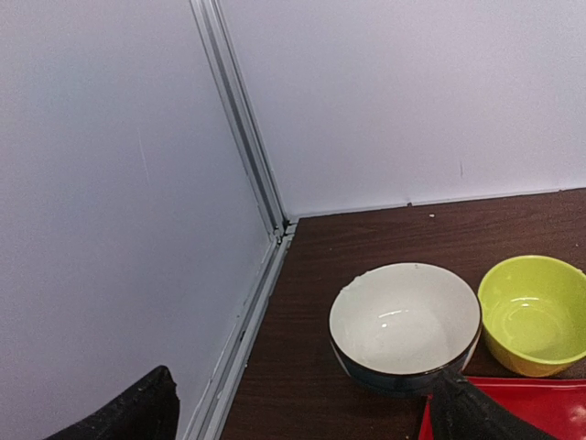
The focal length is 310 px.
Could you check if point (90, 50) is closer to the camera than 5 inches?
Nope
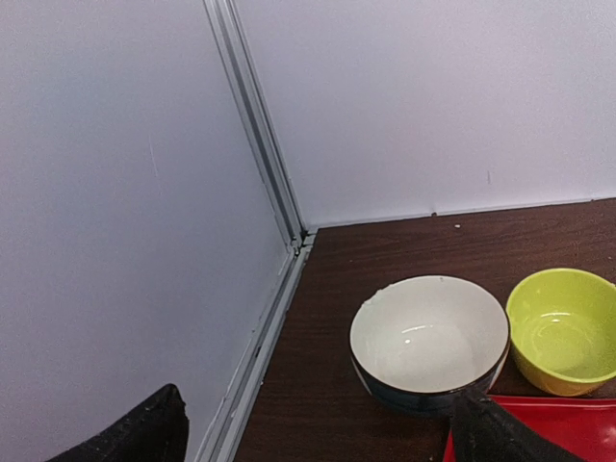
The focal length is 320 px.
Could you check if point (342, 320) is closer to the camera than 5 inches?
Nope
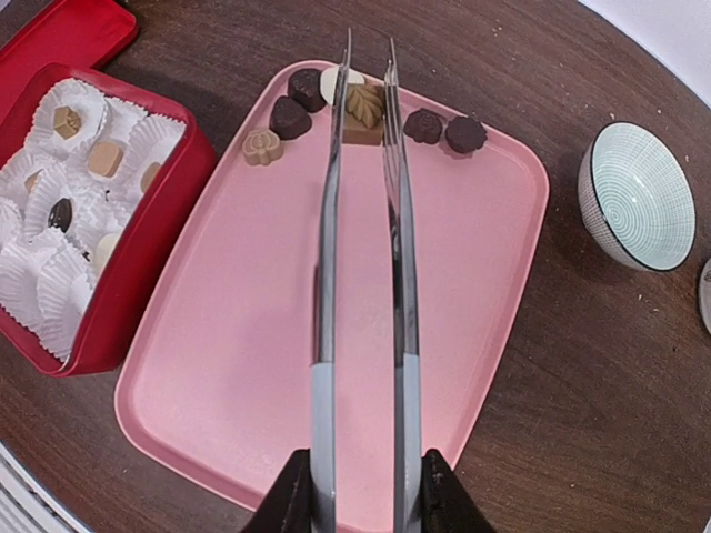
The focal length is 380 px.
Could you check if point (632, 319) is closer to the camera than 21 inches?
Yep
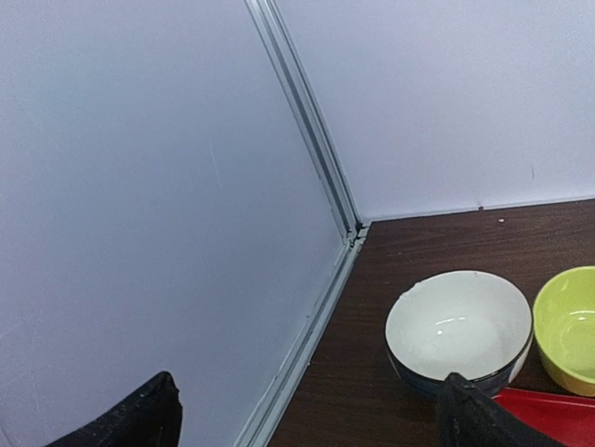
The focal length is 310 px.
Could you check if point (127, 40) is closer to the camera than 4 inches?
Nope
